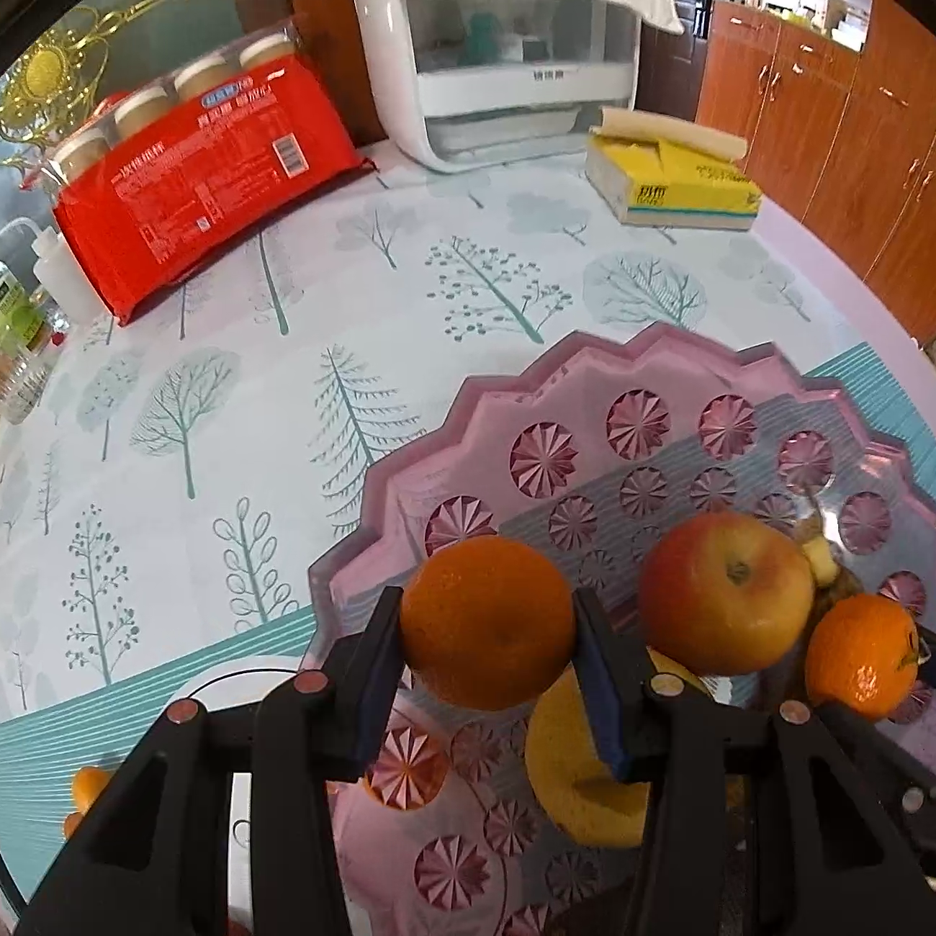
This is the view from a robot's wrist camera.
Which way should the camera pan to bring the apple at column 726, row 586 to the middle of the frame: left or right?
Right
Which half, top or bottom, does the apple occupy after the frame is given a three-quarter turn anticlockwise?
Bottom
